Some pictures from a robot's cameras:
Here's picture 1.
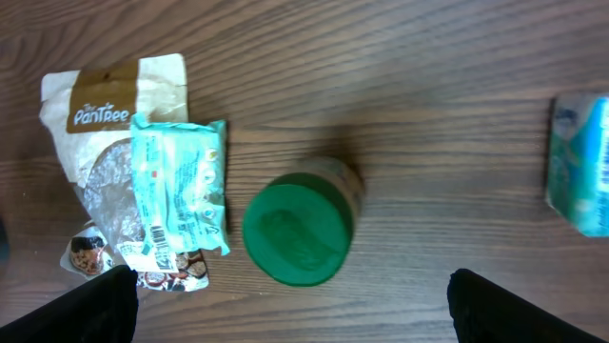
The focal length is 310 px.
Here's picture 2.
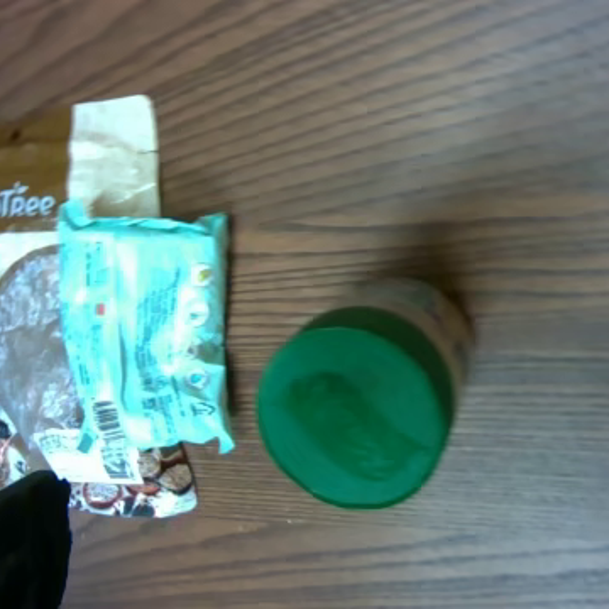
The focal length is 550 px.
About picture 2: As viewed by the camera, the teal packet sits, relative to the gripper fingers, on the left.
